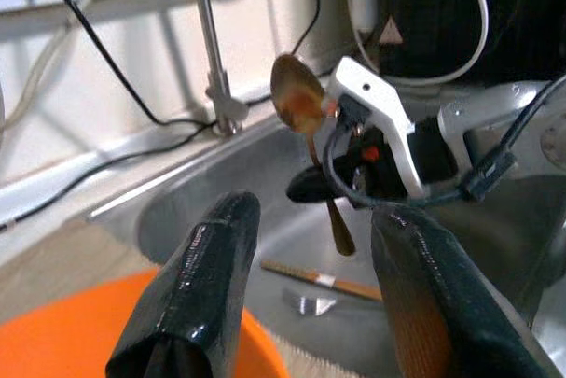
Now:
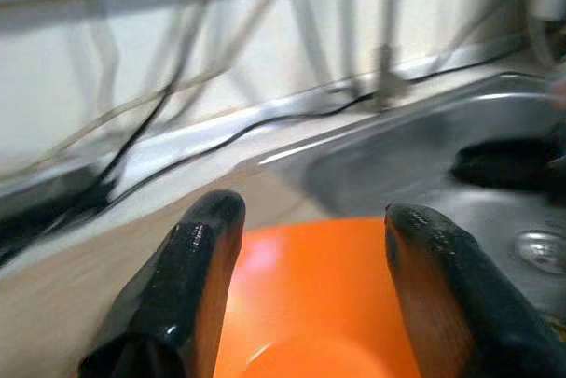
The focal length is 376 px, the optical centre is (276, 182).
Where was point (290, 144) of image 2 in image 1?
[130, 186]
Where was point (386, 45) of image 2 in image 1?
[217, 69]
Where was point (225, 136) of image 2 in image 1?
[51, 192]
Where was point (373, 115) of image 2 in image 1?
[218, 141]
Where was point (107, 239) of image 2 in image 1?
out of view
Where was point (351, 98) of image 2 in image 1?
[197, 127]
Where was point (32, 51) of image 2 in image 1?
out of view
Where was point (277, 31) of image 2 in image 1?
[93, 68]
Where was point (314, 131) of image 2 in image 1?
[158, 167]
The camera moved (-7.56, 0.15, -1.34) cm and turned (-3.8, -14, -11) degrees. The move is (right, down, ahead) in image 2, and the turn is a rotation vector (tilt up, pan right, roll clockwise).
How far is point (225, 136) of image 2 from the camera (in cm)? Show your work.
In image 1: (51, 192)
Lens distortion: small
With the camera's turn undone = (51, 192) rotated by (3.8, 14, 11) degrees = (165, 137)
Disparity in x = 165 - 225 = -60 px
Pixels from centre = 165 - 276 = -111 px
Depth = (focal length * move right - pixels from centre * move ahead) / disparity = (376 * (-7.56) - (-111) * (-1.34)) / (-60) = (-2842.56 - 148.74) / (-60) = -2991.3 / (-60) = 49.9 cm
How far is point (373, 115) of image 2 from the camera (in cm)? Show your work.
In image 1: (218, 141)
Lens distortion: small
With the camera's turn undone = (218, 141) rotated by (3.8, 14, 11) degrees = (321, 114)
Disparity in x = 321 - 373 = -52 px
Pixels from centre = 321 - 276 = 45 px
Depth = (focal length * move right - pixels from centre * move ahead) / disparity = (376 * (-7.56) - 45 * (-1.34)) / (-52) = (-2842.56 - (-60.3)) / (-52) = -2782.26 / (-52) = 53.5 cm
